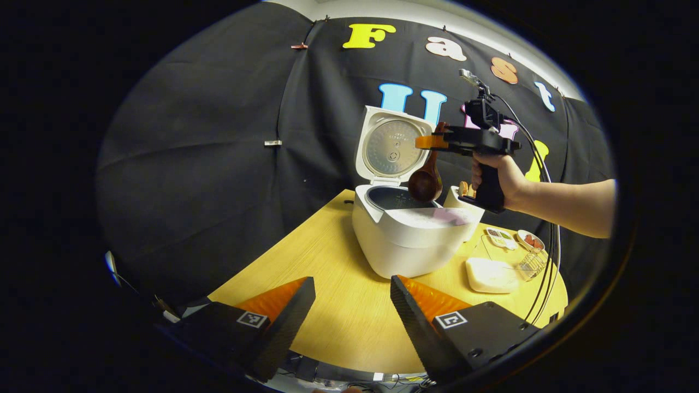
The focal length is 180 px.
The spot at (318, 186) has a depth from the camera of 95 centimeters.
Straight-line distance, the wooden table at (322, 240) to the spot at (488, 171): 45 centimeters.
The z-distance from the camera to the wooden table at (322, 240) is 49 centimeters.
The distance between the lens and the white rice cooker at (407, 243) is 29 centimeters.
In this image, the depth of the spot at (369, 304) is roughly 30 centimeters.
In camera coordinates, the spot at (344, 208) has a depth of 70 centimeters.
Of the spot at (385, 163) and the spot at (330, 169), nearest the camera position is the spot at (385, 163).
Measured in 3D, the distance from the white rice cooker at (407, 243) to the spot at (369, 304) is 17 centimeters.
